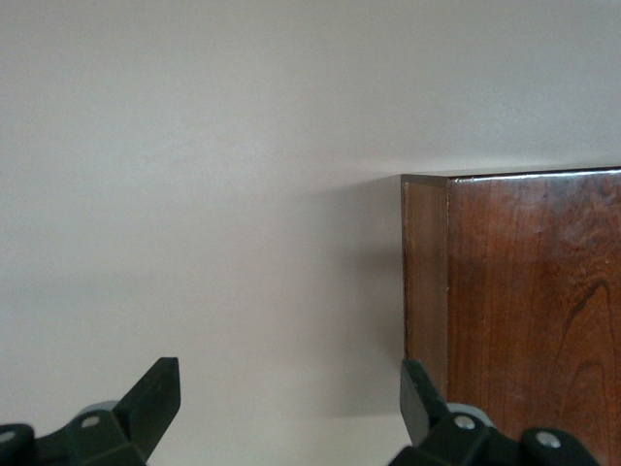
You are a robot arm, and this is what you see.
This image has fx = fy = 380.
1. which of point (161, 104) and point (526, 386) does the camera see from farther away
point (161, 104)
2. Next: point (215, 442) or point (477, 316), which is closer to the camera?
point (477, 316)
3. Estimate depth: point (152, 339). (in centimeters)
62.2 cm
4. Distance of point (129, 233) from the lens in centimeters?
59.1 cm
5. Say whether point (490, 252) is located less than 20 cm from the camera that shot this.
no
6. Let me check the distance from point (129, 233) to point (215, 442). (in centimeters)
39.0 cm
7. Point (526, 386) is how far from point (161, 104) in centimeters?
60.1 cm
